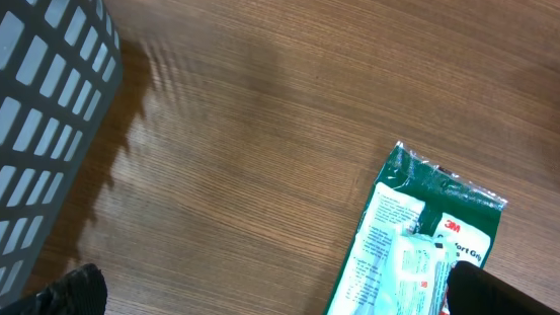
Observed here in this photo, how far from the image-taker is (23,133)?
0.193 meters

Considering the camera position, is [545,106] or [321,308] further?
[545,106]

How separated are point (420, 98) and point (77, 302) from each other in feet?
1.178

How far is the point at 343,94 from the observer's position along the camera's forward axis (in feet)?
1.148

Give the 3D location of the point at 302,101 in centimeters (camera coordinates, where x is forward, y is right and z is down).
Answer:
(34.4, 2.3, -5.8)

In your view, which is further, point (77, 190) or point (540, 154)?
point (540, 154)

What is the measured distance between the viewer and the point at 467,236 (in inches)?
12.72

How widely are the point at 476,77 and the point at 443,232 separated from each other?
0.592ft

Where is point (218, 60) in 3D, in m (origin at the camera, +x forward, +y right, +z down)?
(0.341, -0.064, -0.100)

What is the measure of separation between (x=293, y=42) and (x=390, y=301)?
27.2 centimetres

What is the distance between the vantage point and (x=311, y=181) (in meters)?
0.331

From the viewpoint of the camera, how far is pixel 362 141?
1.127 feet

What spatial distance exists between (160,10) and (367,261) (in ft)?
1.073

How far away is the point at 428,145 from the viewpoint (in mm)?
350

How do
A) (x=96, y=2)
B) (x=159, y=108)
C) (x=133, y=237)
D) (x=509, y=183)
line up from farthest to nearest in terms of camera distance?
(x=509, y=183)
(x=159, y=108)
(x=133, y=237)
(x=96, y=2)

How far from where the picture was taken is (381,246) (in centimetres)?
30.9

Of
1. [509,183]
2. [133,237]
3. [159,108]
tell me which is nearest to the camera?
[133,237]

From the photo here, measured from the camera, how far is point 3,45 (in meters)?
0.158

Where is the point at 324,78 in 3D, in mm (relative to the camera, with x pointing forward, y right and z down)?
(351, 47, -83)

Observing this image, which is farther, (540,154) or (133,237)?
(540,154)

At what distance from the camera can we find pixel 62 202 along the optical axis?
0.953ft

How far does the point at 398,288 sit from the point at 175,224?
0.211 metres
